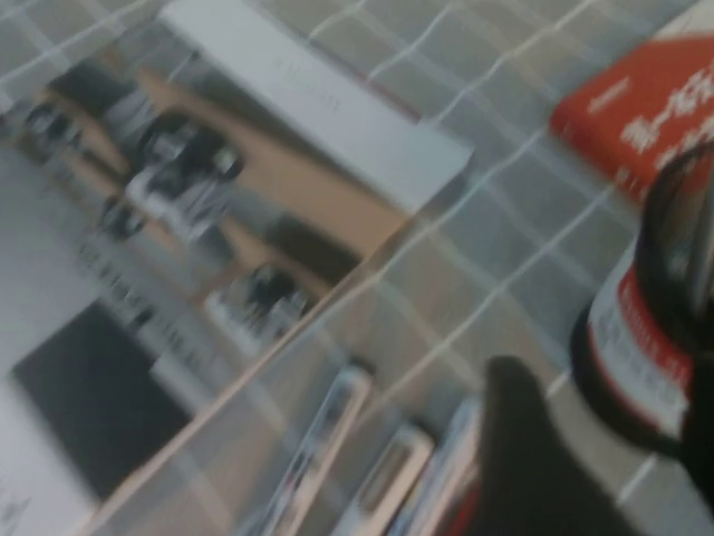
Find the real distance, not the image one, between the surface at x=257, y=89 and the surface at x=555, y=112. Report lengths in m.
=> 0.165 m
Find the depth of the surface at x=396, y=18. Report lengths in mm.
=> 413 mm
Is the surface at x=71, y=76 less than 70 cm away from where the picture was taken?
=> yep
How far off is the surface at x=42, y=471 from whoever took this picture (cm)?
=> 28.0 cm
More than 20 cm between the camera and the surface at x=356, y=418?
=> yep
